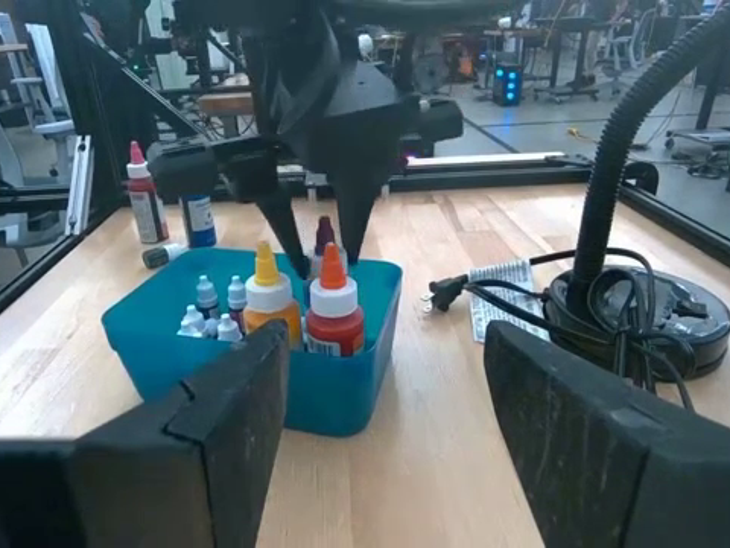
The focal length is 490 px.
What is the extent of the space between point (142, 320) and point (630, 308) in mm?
333

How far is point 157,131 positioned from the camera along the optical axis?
732 mm

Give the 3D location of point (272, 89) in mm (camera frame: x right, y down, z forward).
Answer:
(-48, -95, 252)

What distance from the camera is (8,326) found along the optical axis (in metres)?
0.43

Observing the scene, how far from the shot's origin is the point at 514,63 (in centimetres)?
403.4

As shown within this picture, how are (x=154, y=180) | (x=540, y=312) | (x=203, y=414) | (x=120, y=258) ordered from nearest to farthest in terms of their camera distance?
(x=203, y=414) → (x=154, y=180) → (x=540, y=312) → (x=120, y=258)

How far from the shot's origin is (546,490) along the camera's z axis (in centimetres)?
8.2

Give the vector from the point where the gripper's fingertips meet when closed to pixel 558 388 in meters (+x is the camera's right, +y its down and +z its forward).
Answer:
(0.024, -0.001, -0.032)

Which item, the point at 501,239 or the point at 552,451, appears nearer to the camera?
the point at 552,451

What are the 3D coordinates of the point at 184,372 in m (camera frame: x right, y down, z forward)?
(-0.113, 0.061, 0.303)

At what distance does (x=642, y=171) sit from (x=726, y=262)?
230 mm

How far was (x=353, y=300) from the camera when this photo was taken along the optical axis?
274 mm

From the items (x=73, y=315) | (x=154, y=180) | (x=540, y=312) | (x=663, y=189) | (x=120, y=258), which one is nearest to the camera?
(x=154, y=180)

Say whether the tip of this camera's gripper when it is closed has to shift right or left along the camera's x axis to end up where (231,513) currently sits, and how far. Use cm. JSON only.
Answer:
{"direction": "left", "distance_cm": 2.5}

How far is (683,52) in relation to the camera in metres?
0.32

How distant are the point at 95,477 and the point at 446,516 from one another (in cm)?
25.2

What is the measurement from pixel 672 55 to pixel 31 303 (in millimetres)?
571

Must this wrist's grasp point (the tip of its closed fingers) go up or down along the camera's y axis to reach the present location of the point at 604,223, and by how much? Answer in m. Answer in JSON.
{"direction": "up", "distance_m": 0.056}

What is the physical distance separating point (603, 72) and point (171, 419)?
472.8 cm

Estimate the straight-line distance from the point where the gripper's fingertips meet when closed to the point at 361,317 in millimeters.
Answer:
170

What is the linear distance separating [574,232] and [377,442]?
0.40 m

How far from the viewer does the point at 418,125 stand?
0.927 ft

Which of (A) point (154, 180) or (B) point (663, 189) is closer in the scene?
(A) point (154, 180)

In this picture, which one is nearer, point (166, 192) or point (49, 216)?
point (166, 192)

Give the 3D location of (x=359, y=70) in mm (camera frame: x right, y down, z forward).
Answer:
(-3, -96, 234)

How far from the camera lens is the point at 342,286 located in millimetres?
272

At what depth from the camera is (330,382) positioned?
27.6 cm
